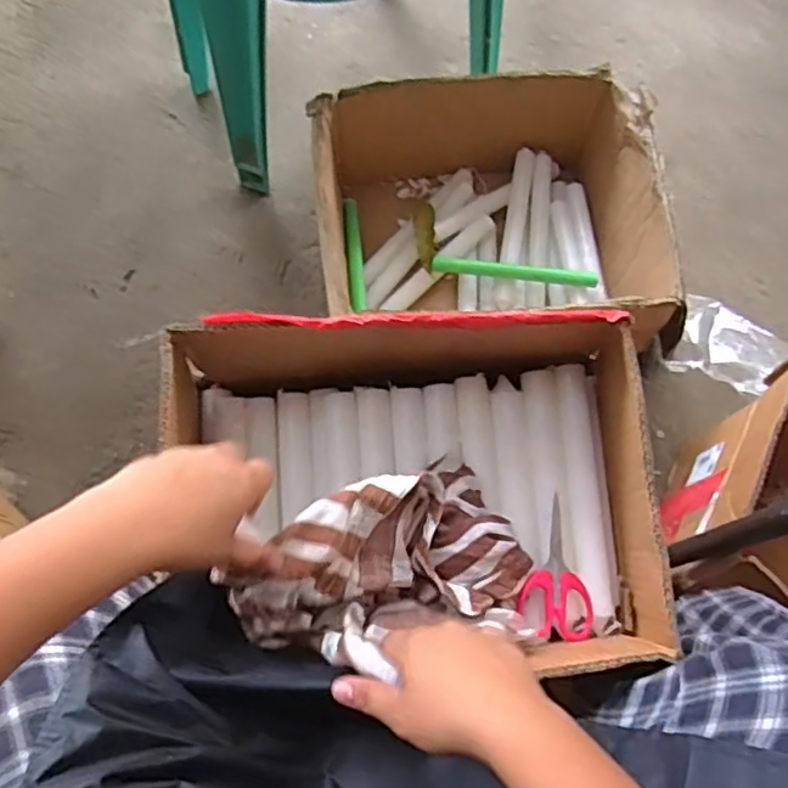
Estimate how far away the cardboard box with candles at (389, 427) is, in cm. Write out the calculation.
Edges: (157, 440), (651, 443)
Real span: about 38.7 cm
Apparent span = sqrt((651 - 157)^2 + (443 - 440)^2) = 494 px
Focal length: about 720 px
Depth = focal length * real span / apparent span = 720 * 38.7 / 494 = 56.4 cm
